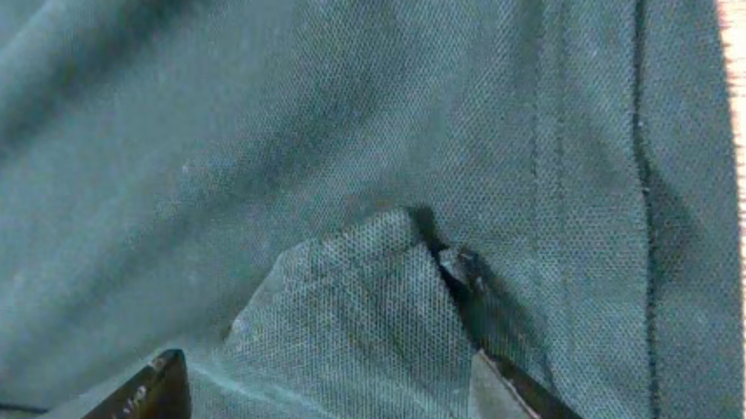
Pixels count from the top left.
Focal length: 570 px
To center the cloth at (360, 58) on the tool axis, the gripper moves 0.004 meters right and 0.039 meters up.
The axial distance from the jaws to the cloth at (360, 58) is 0.065 meters.
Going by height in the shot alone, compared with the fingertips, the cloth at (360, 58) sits higher.
